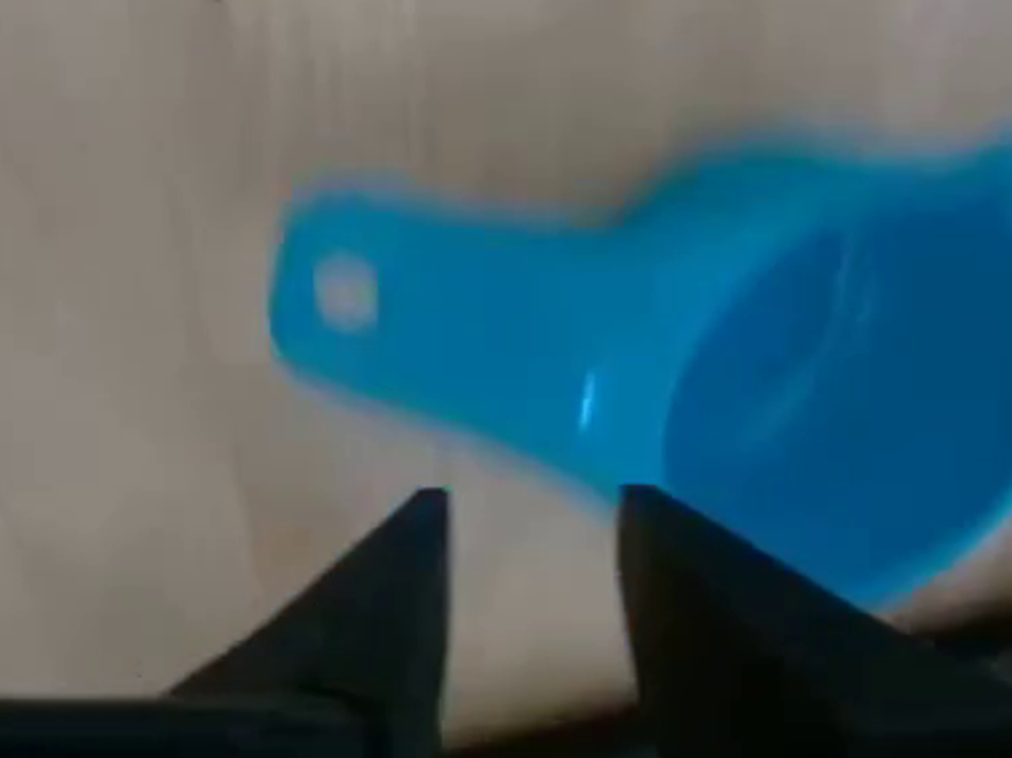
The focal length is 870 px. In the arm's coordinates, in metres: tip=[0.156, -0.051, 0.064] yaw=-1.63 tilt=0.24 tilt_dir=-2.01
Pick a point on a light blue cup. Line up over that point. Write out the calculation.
Light blue cup: pixel (801, 352)
Going straight down, the gripper lands at: (490, 444)
Offset right in the picture ≈ 0.082 m
Offset up in the picture ≈ -0.012 m, ignoring height (the point only appears above the landing spot because of the viewpoint)
Picture right, in the arm's axes = (cos(yaw), sin(yaw)) = (cos(-1.63), sin(-1.63)) = (-0.059, -0.998)
Picture up, in the arm's axes = (-sin(yaw), cos(yaw)) = (0.998, -0.059)
Move = offset right × picture right + offset up × picture up = 0.082 × (-0.059, -0.998) + (-0.012) × (0.998, -0.059) = (-0.017, -0.081) m
Target = tip + move = (0.156, -0.051) + (-0.017, -0.081) = (0.139, -0.132) m
Distance to move = √((-0.017)² + (-0.081)²) = 0.083 m
Already lined up (within 0.02 m)? 0.083 ≥ 0.02, so no
